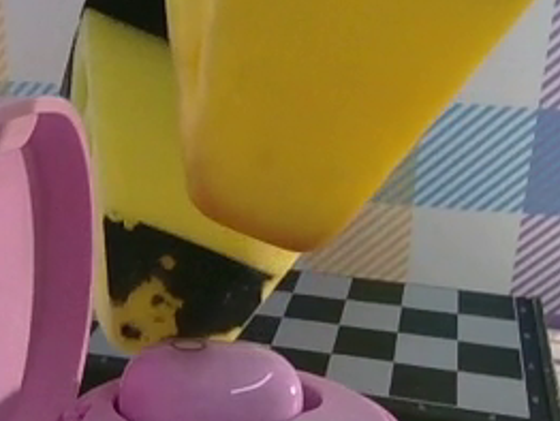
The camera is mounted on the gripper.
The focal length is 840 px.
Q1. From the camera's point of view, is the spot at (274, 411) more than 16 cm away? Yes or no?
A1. no

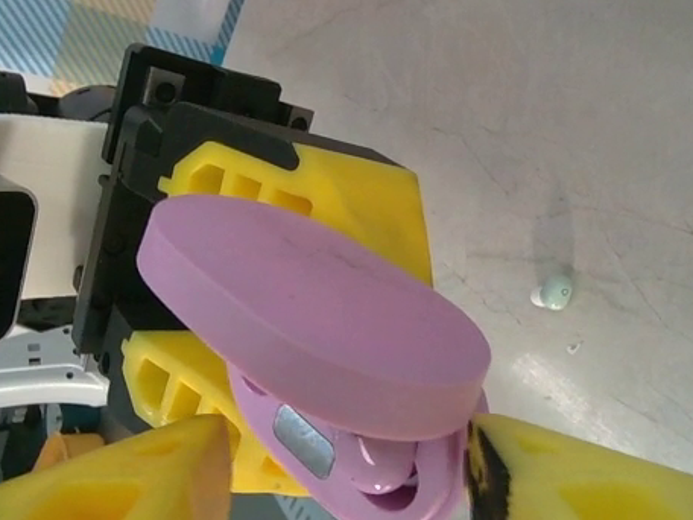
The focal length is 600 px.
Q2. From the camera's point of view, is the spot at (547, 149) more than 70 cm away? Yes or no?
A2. no

